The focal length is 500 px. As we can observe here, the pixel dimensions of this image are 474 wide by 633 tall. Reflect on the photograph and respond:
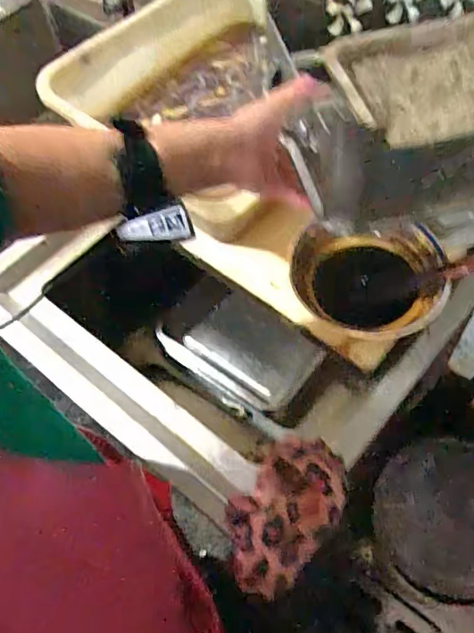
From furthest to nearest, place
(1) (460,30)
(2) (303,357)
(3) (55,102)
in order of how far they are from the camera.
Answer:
(2) (303,357), (3) (55,102), (1) (460,30)

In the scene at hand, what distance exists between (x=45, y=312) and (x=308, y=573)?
0.929 meters

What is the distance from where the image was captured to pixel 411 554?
1073 mm

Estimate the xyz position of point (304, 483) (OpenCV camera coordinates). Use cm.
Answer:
(7.9, 19.3, 55.0)

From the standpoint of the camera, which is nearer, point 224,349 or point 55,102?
point 55,102

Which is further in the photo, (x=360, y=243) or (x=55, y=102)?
(x=55, y=102)

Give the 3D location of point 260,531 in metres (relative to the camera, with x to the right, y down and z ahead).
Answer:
(0.026, 0.229, 0.507)

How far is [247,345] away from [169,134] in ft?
1.660

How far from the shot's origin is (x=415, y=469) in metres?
1.128

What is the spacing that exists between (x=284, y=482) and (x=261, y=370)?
1.136 feet

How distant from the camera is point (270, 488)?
0.569 m

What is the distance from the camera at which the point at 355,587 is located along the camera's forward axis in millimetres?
1186

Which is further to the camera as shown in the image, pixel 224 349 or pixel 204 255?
pixel 224 349

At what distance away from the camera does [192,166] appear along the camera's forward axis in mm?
486

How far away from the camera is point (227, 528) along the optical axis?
0.550 meters

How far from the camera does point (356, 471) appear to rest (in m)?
1.199

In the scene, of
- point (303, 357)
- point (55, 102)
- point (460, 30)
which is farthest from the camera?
point (303, 357)

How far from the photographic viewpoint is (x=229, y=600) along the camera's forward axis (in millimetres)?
1245

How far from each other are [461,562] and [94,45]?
3.832 feet

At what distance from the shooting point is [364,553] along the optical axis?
112.9cm

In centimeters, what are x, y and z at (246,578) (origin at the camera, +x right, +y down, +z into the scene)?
(1.1, 27.5, 49.9)

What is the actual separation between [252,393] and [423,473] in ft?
1.727

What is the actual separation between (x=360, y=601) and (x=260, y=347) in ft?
2.469
